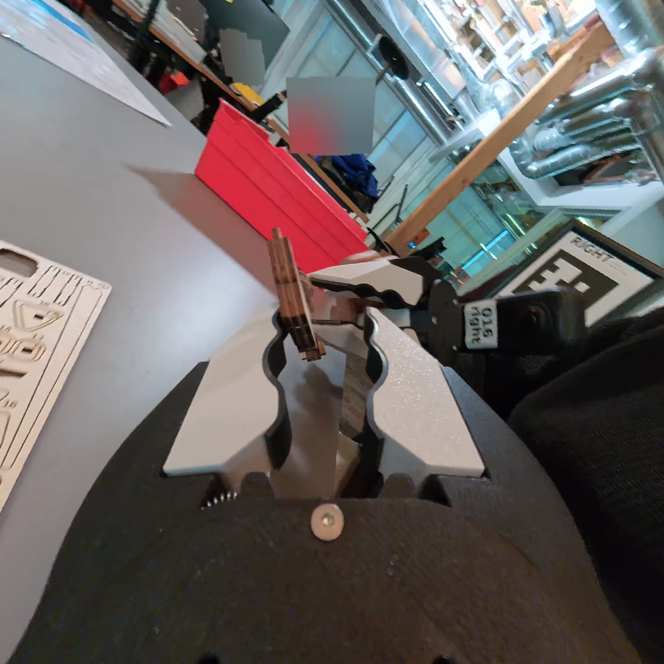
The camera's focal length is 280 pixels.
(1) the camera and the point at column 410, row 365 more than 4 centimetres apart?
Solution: yes
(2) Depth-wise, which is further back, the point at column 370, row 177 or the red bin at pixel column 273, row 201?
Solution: the point at column 370, row 177
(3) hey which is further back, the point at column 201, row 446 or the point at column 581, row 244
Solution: the point at column 581, row 244
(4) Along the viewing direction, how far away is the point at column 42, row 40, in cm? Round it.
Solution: 35 centimetres
